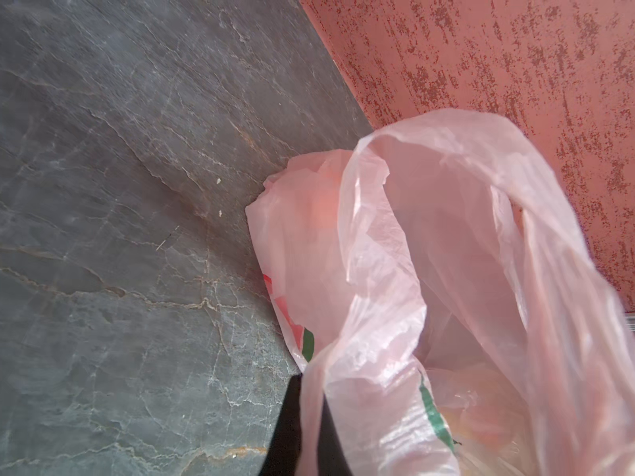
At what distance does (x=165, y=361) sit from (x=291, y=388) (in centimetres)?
13.4

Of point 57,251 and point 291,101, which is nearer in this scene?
point 57,251

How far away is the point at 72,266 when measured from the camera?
15.0 cm

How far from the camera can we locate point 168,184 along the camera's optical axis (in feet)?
0.67

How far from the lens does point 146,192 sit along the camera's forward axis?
0.19 meters

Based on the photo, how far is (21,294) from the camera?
132 millimetres

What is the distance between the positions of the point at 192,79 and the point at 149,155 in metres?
0.09

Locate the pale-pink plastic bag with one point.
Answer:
[462,288]

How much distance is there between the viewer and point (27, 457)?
0.403 ft

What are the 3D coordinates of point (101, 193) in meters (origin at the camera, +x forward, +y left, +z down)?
(0.169, 0.143, -0.027)

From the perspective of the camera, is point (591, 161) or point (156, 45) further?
point (591, 161)

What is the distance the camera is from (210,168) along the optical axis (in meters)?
0.24

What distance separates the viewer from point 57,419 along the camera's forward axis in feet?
0.44

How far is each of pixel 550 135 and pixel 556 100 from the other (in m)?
0.06

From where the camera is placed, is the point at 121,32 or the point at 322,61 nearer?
the point at 121,32

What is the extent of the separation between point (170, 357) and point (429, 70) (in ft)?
1.79

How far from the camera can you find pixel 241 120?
27.9cm

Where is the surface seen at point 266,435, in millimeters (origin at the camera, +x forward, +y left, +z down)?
(219, 42, 151)
